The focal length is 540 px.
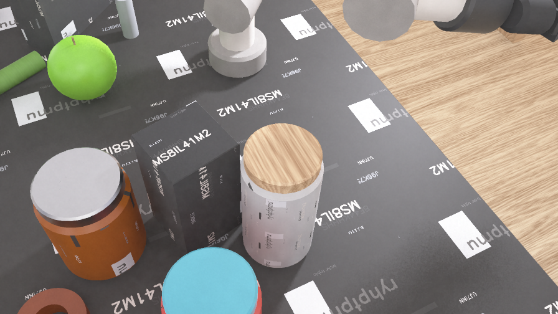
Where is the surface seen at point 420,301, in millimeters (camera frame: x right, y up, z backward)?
(140, -142, -532)

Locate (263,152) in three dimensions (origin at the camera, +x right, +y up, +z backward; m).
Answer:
(-0.013, 0.004, -0.449)

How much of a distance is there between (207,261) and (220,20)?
0.335 m

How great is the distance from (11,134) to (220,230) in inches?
11.46

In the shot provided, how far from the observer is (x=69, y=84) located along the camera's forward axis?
24.81 inches

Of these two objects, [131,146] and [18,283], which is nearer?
[18,283]

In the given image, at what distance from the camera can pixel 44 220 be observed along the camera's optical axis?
0.460 m

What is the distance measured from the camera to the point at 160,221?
1.855ft

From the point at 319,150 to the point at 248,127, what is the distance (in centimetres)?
22.3

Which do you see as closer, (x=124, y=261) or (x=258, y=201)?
(x=258, y=201)

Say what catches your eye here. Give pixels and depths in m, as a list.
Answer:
- jar (89, 212): 0.447 m
- box (191, 176): 0.453 m

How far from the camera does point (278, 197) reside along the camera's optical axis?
1.454ft

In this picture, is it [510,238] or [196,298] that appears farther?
[510,238]

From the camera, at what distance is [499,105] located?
187.4cm

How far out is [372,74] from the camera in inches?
28.58

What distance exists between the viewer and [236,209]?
1.801ft

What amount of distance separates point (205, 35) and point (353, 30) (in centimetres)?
35.4

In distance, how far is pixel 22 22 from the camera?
0.701 metres
